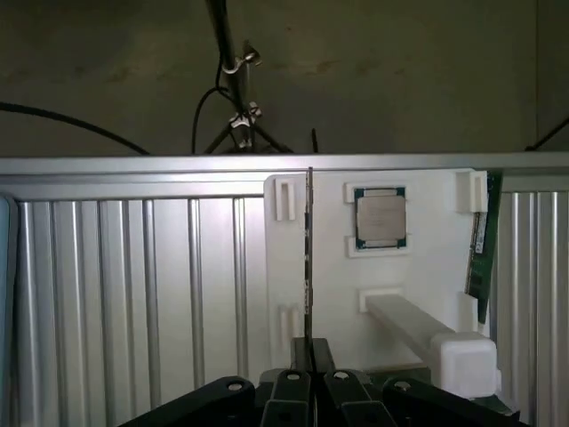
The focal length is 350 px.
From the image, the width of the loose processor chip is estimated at four centimetres.
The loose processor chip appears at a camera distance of thirty centimetres.
